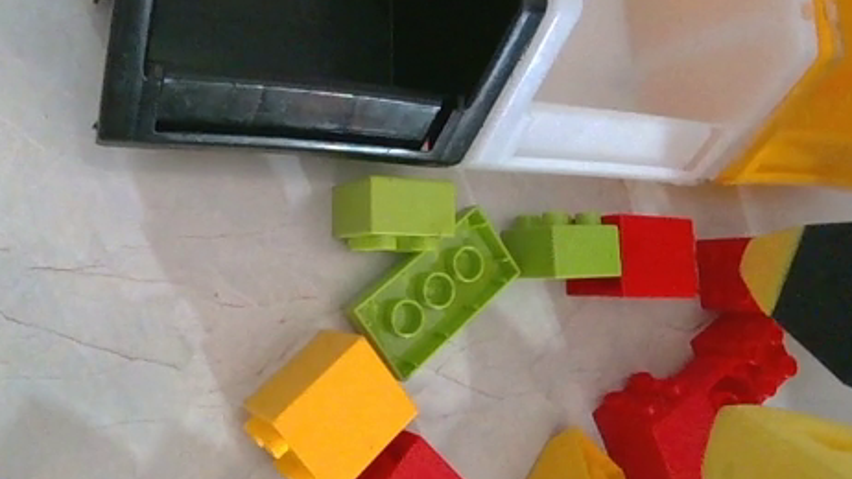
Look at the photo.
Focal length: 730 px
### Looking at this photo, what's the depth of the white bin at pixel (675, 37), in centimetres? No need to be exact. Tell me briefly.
It's roughly 30 cm from the lens.

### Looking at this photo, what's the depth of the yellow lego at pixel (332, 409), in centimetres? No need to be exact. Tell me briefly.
It's roughly 22 cm from the lens.

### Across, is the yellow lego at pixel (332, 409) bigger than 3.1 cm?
yes

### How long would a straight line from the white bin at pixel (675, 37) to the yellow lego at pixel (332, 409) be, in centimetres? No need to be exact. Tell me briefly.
Roughly 21 cm.

